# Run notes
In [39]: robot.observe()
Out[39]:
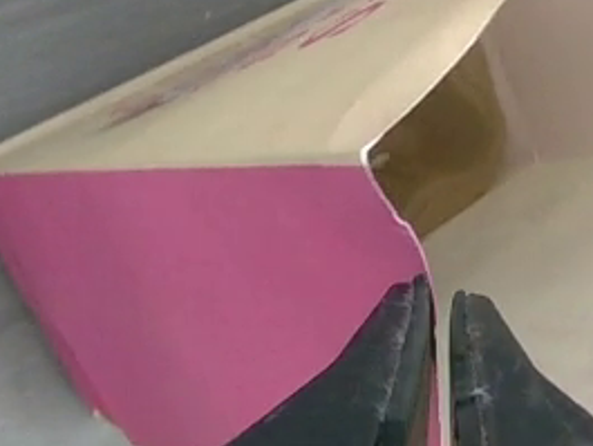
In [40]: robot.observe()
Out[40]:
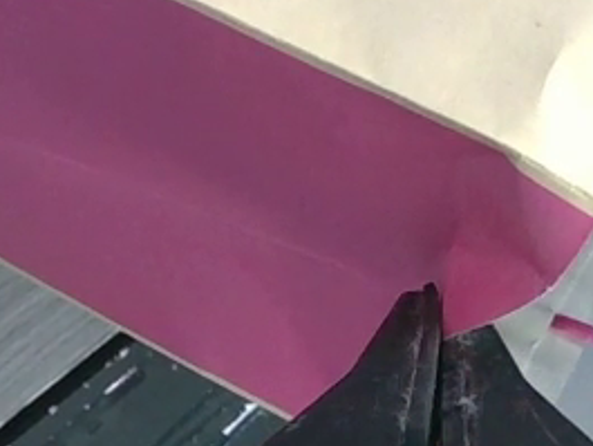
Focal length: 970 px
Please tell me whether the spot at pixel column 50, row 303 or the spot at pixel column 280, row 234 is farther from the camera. the spot at pixel column 50, row 303
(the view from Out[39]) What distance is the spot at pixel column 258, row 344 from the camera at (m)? 0.219 m
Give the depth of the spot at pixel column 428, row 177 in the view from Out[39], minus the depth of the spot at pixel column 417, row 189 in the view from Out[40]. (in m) 0.328 m
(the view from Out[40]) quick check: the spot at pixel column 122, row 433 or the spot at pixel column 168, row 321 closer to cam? the spot at pixel column 168, row 321
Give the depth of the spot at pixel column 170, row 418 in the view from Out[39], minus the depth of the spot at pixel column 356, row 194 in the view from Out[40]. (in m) 0.180 m
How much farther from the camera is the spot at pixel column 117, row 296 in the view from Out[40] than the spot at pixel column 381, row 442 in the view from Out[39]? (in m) 0.112 m
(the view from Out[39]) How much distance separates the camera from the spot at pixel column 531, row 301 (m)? 0.341 m
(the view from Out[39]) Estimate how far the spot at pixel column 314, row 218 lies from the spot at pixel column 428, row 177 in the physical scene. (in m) 0.290 m
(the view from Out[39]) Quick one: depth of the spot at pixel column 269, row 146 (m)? 0.171 m
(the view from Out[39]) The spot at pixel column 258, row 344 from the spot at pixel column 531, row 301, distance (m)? 0.153 m
